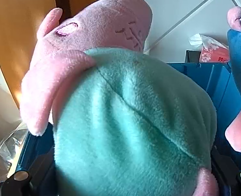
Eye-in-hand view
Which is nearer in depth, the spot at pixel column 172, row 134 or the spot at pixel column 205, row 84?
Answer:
spot at pixel column 172, row 134
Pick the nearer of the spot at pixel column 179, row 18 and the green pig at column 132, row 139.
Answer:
green pig at column 132, row 139
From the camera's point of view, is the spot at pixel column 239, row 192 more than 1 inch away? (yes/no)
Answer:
yes
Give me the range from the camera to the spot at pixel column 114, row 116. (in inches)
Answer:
3.2
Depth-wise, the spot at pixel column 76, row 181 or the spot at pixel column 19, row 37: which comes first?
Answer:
spot at pixel column 76, row 181
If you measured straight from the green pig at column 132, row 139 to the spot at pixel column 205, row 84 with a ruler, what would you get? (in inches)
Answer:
16.8
